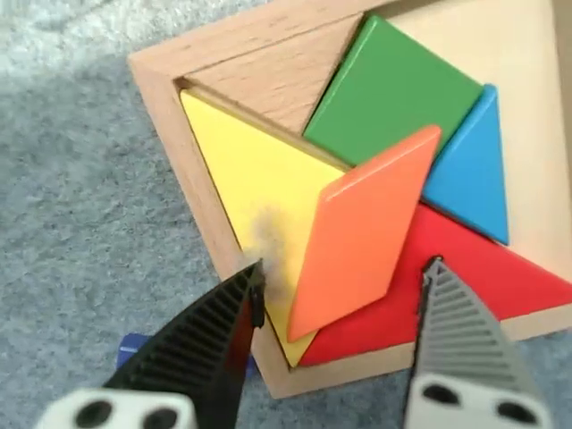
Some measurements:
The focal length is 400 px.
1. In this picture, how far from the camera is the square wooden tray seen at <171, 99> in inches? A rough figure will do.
Close to 4 inches.
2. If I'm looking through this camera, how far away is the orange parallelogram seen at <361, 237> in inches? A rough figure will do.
Estimated at 4 inches.
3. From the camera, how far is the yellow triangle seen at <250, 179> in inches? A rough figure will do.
Maybe 5 inches.
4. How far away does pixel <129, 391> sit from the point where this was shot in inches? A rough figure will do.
Maybe 3 inches.
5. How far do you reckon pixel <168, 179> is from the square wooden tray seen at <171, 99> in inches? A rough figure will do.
About 1 inch.
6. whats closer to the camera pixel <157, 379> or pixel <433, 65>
The nearer one is pixel <157, 379>.
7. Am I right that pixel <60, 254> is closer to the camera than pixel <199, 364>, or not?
no
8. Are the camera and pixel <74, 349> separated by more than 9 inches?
no
